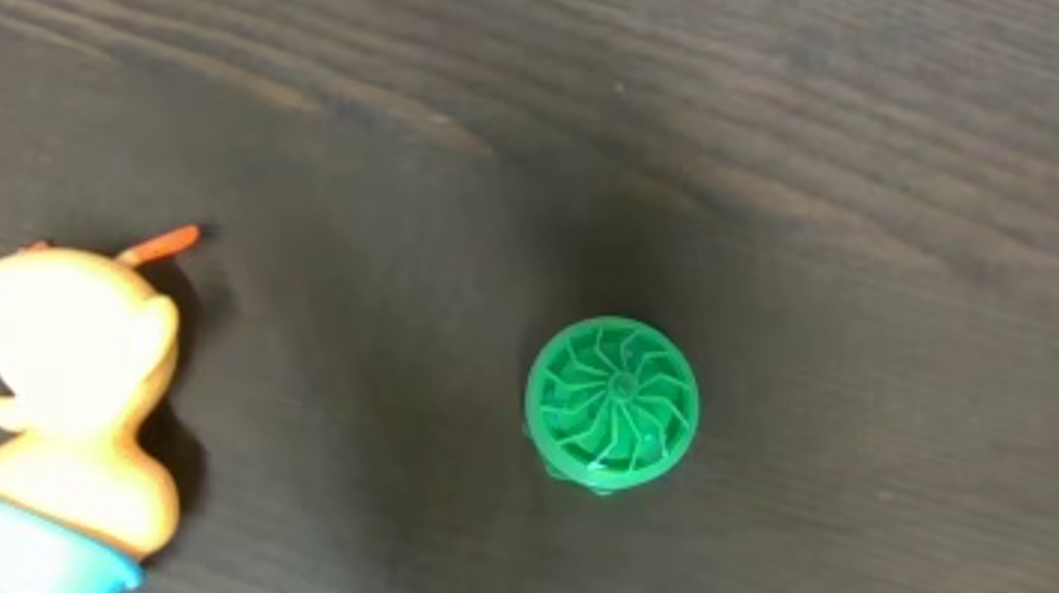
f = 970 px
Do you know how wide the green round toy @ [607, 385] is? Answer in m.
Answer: 0.051m
